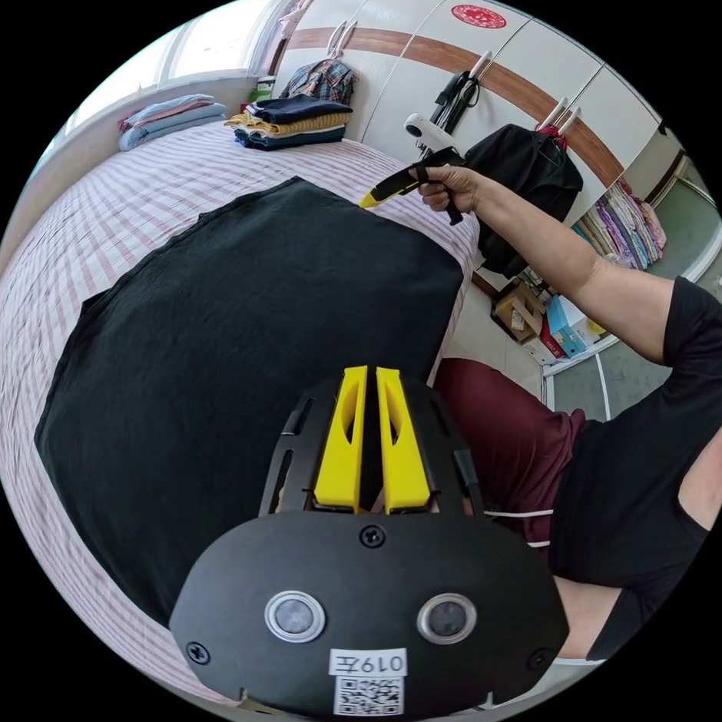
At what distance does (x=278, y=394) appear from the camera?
0.811 feet

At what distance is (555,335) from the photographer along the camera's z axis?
164.7 centimetres

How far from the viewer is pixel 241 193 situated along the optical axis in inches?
17.09

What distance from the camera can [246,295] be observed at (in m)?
0.293

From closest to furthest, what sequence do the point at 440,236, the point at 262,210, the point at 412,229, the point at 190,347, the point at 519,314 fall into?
1. the point at 190,347
2. the point at 262,210
3. the point at 412,229
4. the point at 440,236
5. the point at 519,314

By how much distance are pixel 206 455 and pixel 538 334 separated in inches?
103.64

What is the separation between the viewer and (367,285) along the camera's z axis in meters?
0.356

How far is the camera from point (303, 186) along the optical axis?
0.467m

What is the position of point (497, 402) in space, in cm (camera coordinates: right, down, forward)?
(29.0, 8.5, 40.1)

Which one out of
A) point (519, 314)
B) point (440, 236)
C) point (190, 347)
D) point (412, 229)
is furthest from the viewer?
point (519, 314)

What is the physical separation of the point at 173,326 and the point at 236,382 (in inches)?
5.40

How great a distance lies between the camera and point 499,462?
38.4 cm

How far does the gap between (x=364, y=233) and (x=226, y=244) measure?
0.282 metres

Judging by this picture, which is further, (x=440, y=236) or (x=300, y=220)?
(x=440, y=236)

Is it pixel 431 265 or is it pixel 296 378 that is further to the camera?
pixel 431 265

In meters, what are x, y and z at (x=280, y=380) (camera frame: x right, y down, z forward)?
(-0.099, 0.023, 0.255)

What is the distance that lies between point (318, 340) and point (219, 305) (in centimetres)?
16.0

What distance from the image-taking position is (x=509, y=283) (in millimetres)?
2059

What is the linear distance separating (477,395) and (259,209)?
63.1 centimetres

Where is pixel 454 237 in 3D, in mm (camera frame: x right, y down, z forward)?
(317, -426, 636)

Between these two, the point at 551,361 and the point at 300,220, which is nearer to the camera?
the point at 300,220

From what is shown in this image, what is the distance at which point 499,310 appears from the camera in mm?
2060

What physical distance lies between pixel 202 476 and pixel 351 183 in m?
0.852
